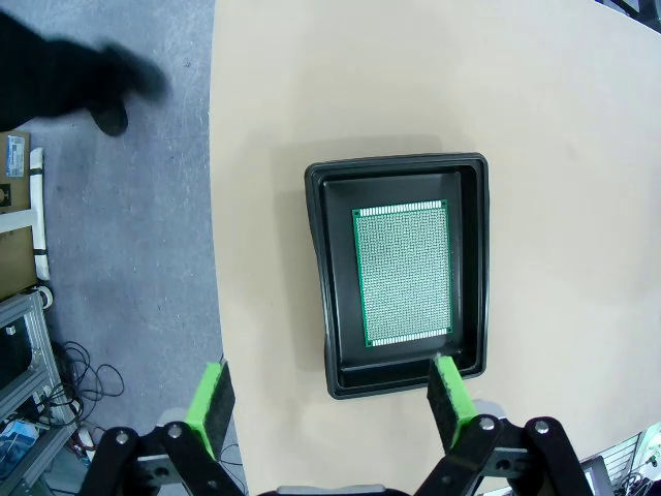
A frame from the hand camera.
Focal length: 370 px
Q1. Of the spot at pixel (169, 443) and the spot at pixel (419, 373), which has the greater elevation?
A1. The spot at pixel (169, 443).

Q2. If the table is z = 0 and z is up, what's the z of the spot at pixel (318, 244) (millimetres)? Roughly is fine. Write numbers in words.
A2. Thirty-three millimetres.

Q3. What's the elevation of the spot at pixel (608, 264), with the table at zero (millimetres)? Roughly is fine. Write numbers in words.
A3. Zero millimetres.

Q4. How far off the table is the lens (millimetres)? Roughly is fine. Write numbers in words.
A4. Two hundred ninety-three millimetres.

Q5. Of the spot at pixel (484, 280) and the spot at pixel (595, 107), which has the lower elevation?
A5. The spot at pixel (595, 107).

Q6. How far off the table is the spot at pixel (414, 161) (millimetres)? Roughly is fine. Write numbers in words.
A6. Thirty-four millimetres.

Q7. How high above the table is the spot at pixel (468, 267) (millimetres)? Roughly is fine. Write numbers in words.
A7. Sixteen millimetres.

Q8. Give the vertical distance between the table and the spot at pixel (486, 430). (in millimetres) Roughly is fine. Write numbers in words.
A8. Two hundred nineteen millimetres.

